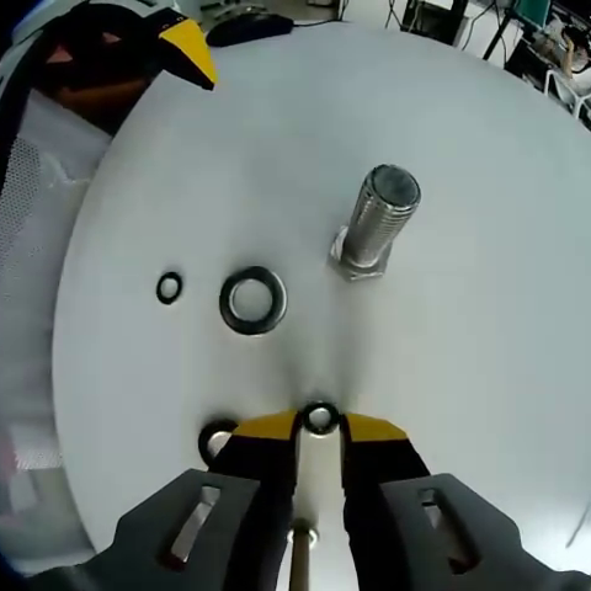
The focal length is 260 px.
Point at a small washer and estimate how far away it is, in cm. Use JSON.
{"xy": [254, 273], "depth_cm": 13.2}
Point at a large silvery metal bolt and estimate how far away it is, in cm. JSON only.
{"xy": [388, 202], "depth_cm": 7.1}
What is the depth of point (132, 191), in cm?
14.7
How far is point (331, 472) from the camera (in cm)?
11.4
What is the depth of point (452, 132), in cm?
15.6
